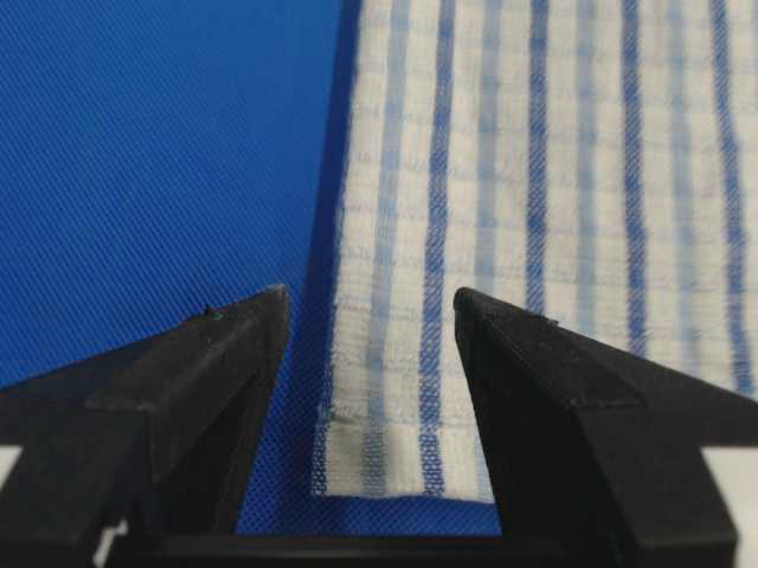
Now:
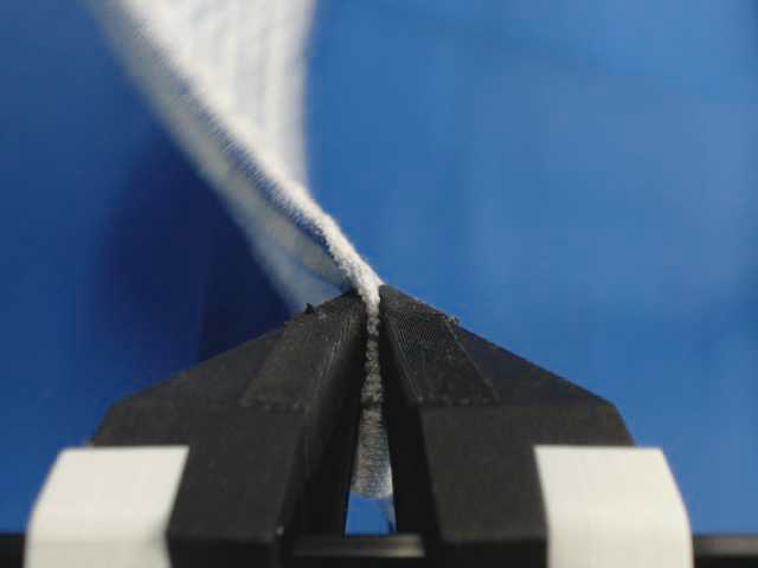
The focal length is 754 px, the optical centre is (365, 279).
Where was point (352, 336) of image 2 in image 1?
on the gripper
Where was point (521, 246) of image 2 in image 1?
out of view
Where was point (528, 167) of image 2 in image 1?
out of view
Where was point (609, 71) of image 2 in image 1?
out of view
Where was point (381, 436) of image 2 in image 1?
moved
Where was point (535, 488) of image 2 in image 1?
on the gripper
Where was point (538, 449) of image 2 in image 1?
on the gripper
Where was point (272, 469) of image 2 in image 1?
on the gripper
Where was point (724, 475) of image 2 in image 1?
out of view
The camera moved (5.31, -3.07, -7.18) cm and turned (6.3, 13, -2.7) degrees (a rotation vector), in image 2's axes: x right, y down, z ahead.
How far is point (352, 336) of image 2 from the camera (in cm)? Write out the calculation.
In image 1: it moves with the camera, so can't triangulate
Depth by eye ≈ 12.9 cm
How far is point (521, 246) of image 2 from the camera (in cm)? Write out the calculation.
In image 1: out of view, so can't triangulate
Depth by eye ≈ 33.9 cm
